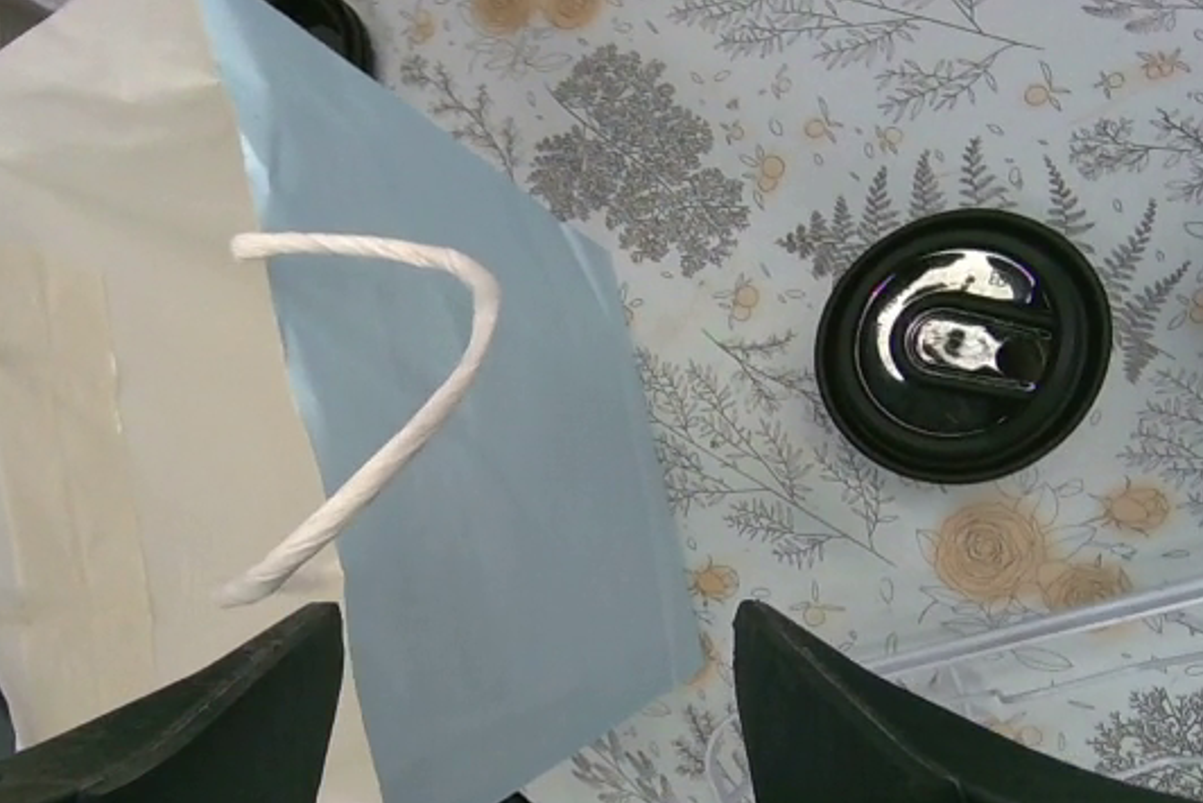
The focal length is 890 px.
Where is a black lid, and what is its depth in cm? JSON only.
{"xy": [962, 349], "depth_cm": 27.9}
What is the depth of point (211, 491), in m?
0.291
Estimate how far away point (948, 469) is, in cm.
29.0
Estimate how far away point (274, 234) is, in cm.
18.4
